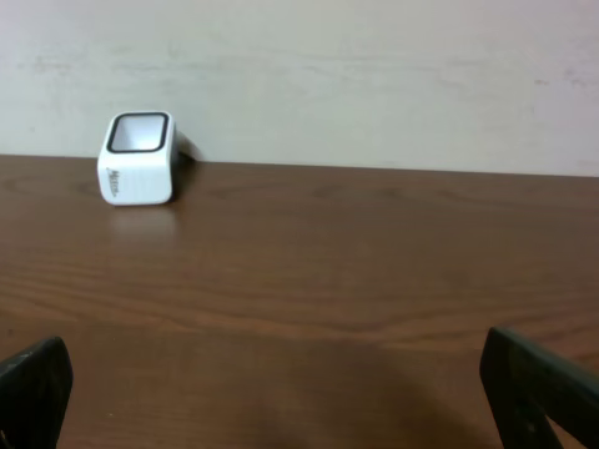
(1) For this image, determine the depth of the small scanner at (136,159). (in centimetres) Reply in plain English.
Solution: Looks like 46.8cm.
(2) the depth at pixel (295,275)? (in centimetres) Reply in plain English.
Solution: 38.6cm or so.
(3) For this image, determine the depth of pixel (338,202). (in centimetres) Reply in plain English.
Solution: Maybe 50.9cm.
(4) Can you tell me whether pixel (305,28) or pixel (222,326) is closer to the camera? Reply in plain English.
Solution: Pixel (222,326) is nearer.
(5) Camera-to-pixel (476,100) range? (in centimetres) Reply in plain English.
Solution: It's roughly 54.3cm from the lens.
(6) Please tell me the depth of pixel (48,33) as seen from the camera. (in centimetres) Reply in plain English.
Solution: I'd estimate 53.5cm.
(7) What's the camera depth reading for pixel (389,178)? (in centimetres) Reply in plain English.
Solution: Around 57.3cm.
